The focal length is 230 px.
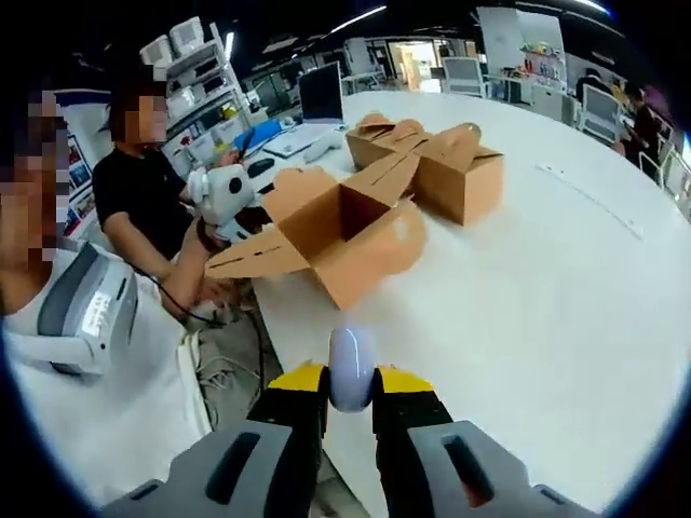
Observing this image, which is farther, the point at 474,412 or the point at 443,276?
the point at 443,276

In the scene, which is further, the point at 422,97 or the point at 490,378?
the point at 422,97

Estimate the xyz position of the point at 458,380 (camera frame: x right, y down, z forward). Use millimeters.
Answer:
(97, 107, 166)

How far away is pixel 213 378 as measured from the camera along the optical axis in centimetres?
27.9

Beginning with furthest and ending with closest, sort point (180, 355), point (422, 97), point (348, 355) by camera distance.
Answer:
point (422, 97), point (180, 355), point (348, 355)

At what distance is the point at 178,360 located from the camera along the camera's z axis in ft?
0.889

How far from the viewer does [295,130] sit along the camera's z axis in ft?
2.909

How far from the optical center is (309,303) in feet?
0.886

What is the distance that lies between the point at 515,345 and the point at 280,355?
0.248m

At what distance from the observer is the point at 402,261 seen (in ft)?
0.825

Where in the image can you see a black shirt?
(140, 189)

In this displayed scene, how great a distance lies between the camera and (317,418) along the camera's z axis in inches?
2.52

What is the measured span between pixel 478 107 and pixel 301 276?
0.958 m

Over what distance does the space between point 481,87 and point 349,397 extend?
2.922 meters

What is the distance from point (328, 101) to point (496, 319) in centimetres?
85.0

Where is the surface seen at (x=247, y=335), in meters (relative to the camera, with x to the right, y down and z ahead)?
(-0.197, 0.143, 0.391)

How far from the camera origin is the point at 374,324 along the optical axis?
230 mm

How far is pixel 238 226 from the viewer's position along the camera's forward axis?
275 mm

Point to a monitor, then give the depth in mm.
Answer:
[321, 92], 697 mm
